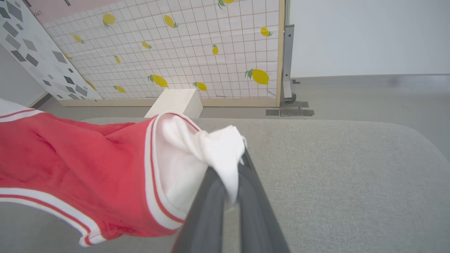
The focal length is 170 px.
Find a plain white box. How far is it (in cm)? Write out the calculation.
Position in the image: (180, 101)
Edge pixels: (154, 103), (201, 103)
Apparent size = 201 − 154 = 47 px
Actual size ≈ 27.3 cm
Distance from the camera = focal length × actual size / apparent size = 170 × 27.3 / 47 = 98.7 cm
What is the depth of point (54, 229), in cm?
33.8
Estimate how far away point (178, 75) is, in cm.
99.0
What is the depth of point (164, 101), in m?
1.013
